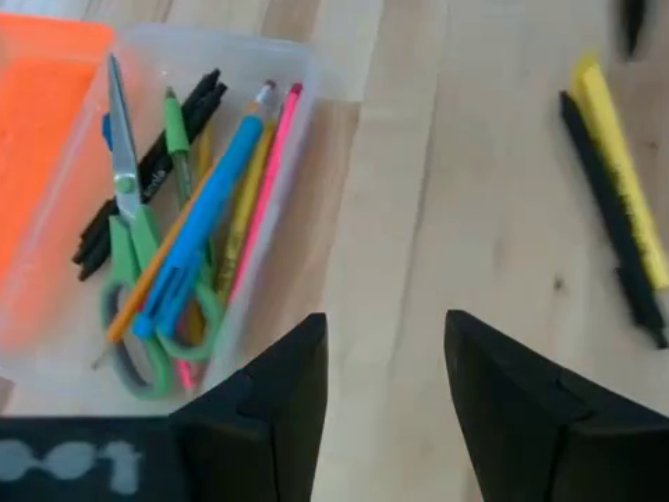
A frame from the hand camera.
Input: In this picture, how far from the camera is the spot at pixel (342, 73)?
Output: 11.3 inches
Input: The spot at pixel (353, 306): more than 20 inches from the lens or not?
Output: no
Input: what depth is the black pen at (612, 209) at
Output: 8.9 inches
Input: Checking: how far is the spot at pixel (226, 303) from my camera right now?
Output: 9.4 inches
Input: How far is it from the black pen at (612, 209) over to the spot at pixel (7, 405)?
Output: 14.0 inches
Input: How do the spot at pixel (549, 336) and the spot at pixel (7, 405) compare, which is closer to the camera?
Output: the spot at pixel (549, 336)
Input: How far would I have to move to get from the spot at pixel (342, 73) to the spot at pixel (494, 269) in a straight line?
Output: 6.1 inches
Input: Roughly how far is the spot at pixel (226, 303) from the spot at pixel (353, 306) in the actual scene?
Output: 2.6 inches
